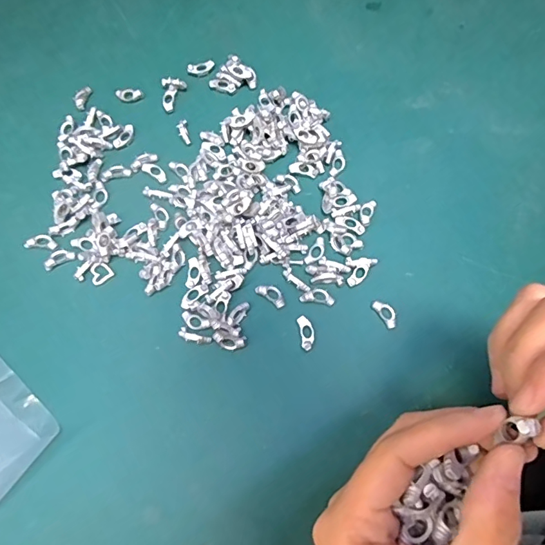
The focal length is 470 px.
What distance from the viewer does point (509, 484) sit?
15.4 centimetres

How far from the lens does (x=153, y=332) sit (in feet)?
0.985

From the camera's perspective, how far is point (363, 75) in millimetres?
369

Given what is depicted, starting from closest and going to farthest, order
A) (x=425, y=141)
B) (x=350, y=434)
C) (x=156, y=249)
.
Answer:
(x=350, y=434) → (x=156, y=249) → (x=425, y=141)

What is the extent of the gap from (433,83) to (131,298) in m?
0.282

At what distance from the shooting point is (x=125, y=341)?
30.0 centimetres

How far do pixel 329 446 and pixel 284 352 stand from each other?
0.204 feet

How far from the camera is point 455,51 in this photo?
37.5cm

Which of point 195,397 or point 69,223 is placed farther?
point 69,223

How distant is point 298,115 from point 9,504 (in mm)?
311

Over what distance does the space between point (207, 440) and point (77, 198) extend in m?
0.186

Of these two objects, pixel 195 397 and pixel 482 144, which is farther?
pixel 482 144

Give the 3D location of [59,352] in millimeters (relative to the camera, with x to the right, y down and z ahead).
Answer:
(-136, 51, 298)

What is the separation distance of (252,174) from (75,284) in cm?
14.2

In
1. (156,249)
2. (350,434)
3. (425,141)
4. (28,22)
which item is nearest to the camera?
(350,434)

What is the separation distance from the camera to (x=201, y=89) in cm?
36.2

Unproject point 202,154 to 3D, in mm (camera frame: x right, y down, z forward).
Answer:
(-51, -86, 338)

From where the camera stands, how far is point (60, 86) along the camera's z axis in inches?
14.40

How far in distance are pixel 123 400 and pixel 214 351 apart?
6.3 cm

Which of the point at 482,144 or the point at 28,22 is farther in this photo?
the point at 28,22

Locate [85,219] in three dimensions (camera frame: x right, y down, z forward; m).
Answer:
(-0.129, -0.037, 0.322)

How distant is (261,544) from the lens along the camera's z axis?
0.264 m

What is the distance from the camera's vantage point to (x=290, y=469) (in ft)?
0.915
